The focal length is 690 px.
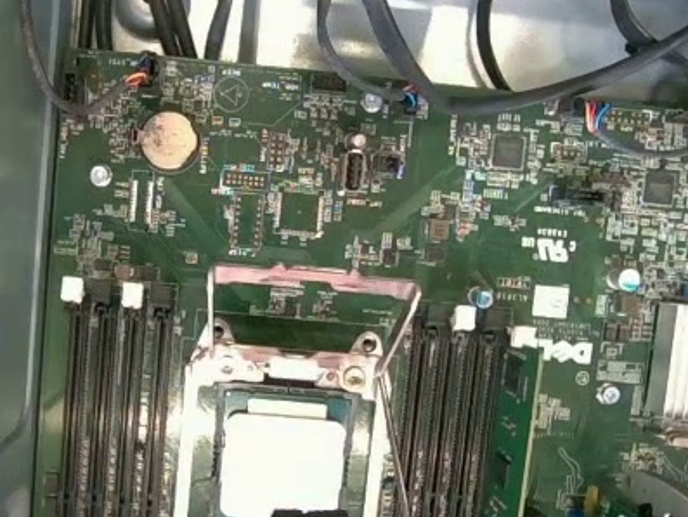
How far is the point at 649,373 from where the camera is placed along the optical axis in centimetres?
27.3

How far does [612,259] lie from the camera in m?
0.270

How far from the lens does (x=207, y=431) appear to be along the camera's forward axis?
0.248 m

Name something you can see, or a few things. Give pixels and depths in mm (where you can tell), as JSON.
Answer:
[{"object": "hinged metal bracket", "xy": [314, 278], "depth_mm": 253}, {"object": "thin wire lever", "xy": [395, 448]}, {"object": "green motherboard", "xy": [304, 198], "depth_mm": 252}]

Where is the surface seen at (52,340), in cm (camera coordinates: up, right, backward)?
(-3.0, -10.7, -24.1)

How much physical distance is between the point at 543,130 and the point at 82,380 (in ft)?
0.632

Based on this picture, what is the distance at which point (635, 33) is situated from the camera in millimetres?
252

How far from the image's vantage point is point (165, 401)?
24.5cm

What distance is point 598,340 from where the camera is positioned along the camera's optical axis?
0.888 ft

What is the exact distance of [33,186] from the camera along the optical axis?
22.4 centimetres

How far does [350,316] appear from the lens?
0.257 meters

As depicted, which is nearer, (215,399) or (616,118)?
(215,399)

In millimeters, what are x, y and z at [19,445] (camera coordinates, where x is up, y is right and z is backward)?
(-66, -114, -229)

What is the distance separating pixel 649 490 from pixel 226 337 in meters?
0.152

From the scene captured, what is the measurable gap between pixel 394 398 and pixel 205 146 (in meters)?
0.116

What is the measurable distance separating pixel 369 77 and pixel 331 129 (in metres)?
0.023
